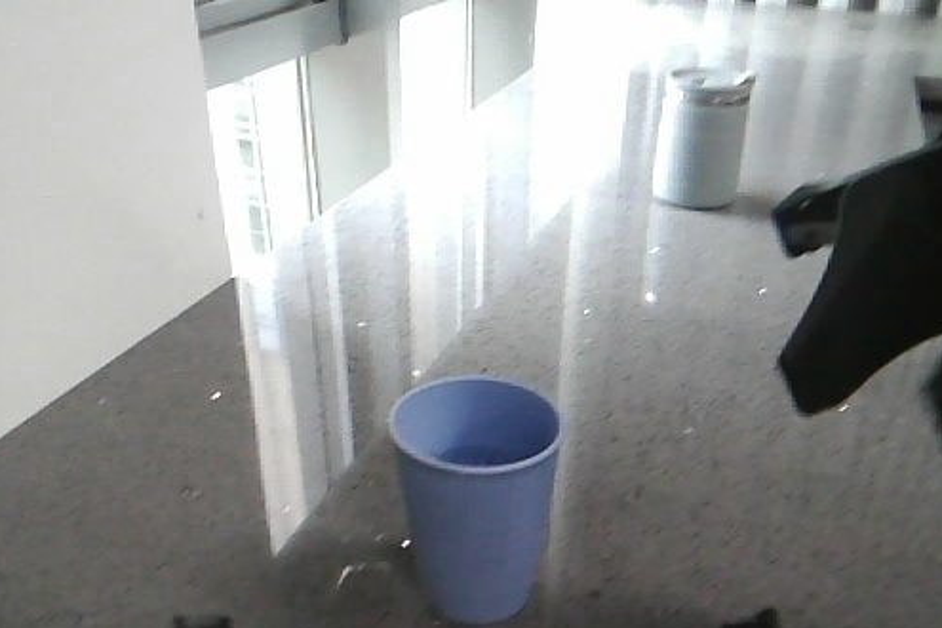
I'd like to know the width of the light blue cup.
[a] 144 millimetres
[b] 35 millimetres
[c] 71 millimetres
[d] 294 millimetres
c
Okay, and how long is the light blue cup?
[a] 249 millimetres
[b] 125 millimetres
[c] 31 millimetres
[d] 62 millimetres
b
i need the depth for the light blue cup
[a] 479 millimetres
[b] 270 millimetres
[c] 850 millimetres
a
